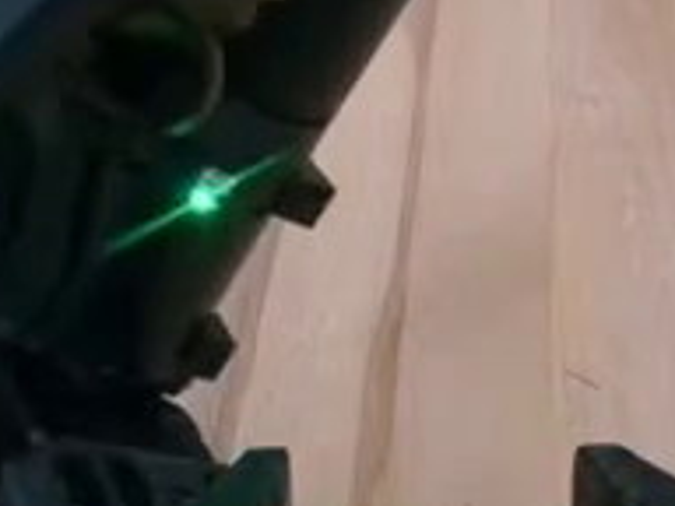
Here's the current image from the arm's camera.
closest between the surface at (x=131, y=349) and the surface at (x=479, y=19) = surface at (x=131, y=349)
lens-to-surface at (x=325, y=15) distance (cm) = 21
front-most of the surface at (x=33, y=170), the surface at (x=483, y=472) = surface at (x=33, y=170)
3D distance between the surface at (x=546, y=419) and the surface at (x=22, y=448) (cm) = 17
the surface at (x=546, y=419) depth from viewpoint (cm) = 33
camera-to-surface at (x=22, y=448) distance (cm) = 20
